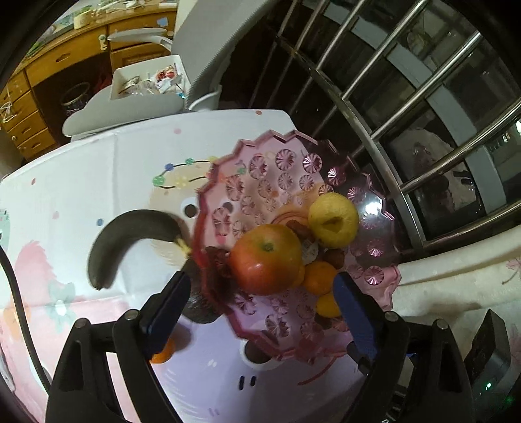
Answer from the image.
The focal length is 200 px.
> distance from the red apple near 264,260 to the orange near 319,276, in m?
0.092
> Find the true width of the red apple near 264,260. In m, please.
0.065
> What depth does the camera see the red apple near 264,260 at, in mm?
161
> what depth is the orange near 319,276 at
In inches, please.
8.6
